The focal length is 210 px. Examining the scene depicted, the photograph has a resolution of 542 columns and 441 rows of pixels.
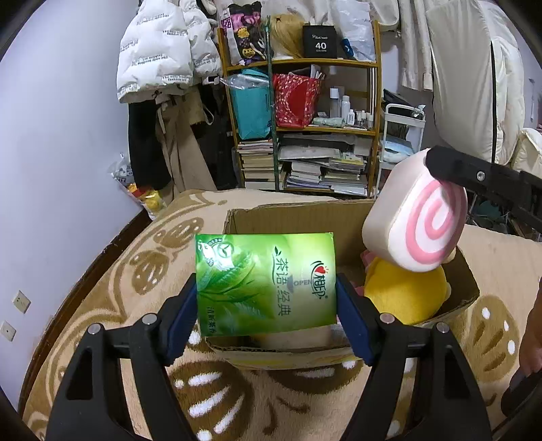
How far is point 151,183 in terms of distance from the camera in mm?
905

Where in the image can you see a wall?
(50,136)

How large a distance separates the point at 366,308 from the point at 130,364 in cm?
28.7

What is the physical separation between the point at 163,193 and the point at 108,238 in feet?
1.41

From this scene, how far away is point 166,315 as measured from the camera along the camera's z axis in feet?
0.24

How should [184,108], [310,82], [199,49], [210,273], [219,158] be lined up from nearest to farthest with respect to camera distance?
[210,273] < [199,49] < [310,82] < [184,108] < [219,158]

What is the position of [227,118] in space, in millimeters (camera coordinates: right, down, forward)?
(-216, -550, 1013)

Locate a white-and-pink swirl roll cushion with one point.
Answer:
(414,226)

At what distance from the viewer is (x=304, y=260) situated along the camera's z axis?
0.10 meters

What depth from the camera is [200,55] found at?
2.009 feet

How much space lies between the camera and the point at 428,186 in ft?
0.26

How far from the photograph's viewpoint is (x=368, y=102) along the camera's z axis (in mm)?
873

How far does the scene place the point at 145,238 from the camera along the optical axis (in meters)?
0.40

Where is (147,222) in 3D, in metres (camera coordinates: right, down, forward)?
(-0.755, 0.002, 1.160)

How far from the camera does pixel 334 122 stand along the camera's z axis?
84.0cm

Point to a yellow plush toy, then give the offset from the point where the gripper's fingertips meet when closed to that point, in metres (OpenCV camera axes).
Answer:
(404,293), offset (0.108, 0.023, 0.002)

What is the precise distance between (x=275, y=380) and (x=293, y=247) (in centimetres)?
17.6

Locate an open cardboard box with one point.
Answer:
(468, 288)

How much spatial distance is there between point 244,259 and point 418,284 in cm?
13.3

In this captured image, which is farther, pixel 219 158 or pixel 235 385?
pixel 219 158

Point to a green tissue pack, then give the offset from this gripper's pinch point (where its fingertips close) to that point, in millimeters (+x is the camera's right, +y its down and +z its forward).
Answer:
(266, 283), offset (-1, -5, -34)

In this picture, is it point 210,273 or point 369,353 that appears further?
point 210,273
